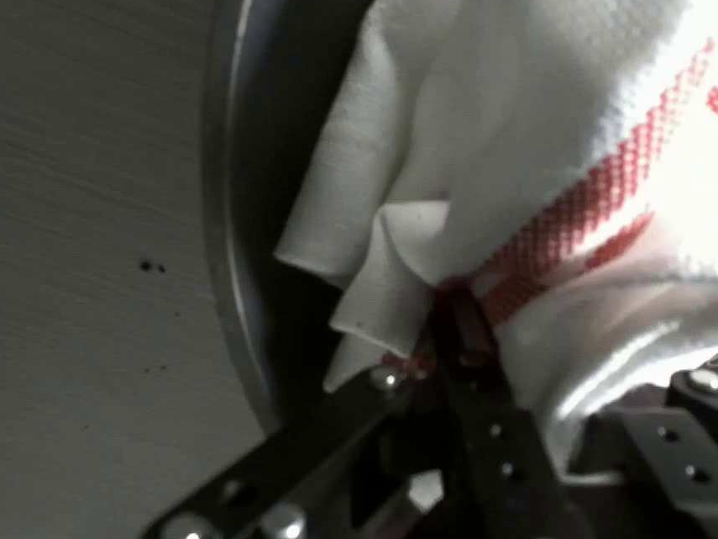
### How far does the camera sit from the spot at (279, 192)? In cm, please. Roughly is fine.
Close to 18 cm.

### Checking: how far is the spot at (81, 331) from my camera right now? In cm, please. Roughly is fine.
It's about 22 cm away.

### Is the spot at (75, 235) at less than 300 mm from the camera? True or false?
true

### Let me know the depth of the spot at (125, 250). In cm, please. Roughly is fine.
The spot at (125, 250) sits about 20 cm away.

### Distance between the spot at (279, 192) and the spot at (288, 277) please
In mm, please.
That's roughly 25 mm.

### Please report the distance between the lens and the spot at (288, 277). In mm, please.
That's 182 mm.

